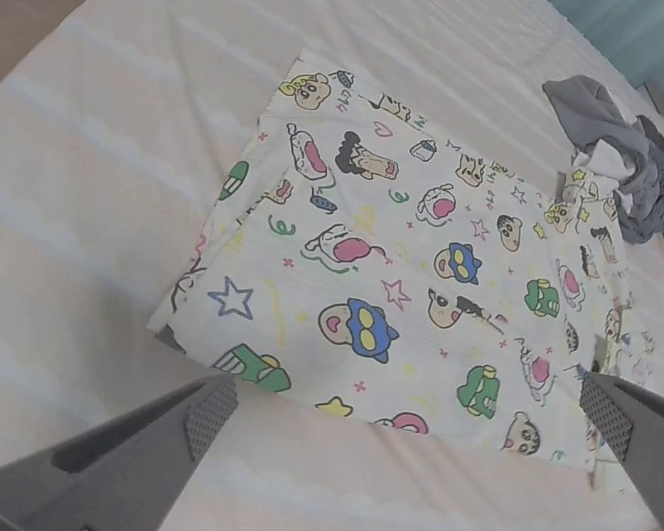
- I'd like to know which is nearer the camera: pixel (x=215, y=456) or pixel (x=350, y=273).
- pixel (x=215, y=456)
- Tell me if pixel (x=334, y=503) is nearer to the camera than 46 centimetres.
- yep
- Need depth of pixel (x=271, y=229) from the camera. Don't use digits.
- twenty-five centimetres
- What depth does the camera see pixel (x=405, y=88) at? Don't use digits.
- thirty-nine centimetres
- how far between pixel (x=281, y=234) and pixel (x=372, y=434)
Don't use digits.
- fifteen centimetres
